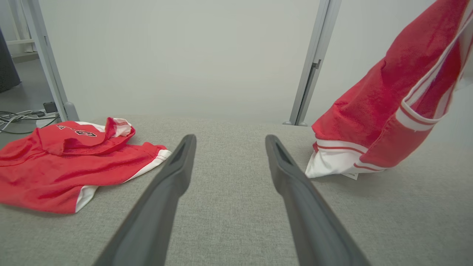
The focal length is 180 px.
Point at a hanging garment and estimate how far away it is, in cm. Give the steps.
Pixel: (384, 106)
Edges: (370, 69), (432, 129)
Apparent size = √((432 − 370)² + (129 − 69)²) = 86 px
Physical size ≈ 10.0 cm
Depth = focal length × physical size / apparent size = 180 × 10.0 / 86 = 20.9 cm
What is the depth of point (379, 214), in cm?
24.3
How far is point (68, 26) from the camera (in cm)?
63.4
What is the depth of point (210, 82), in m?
0.72
